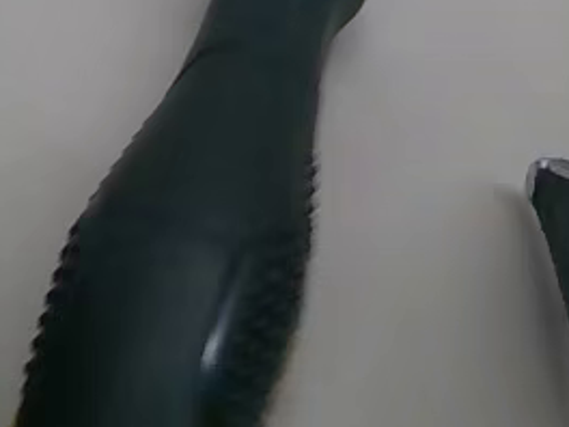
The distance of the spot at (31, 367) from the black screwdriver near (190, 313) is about 17 millimetres.
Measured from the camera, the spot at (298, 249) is 86 millimetres away.
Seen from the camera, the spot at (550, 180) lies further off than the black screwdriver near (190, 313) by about 24 millimetres.
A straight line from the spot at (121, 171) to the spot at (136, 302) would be 16 millimetres long.
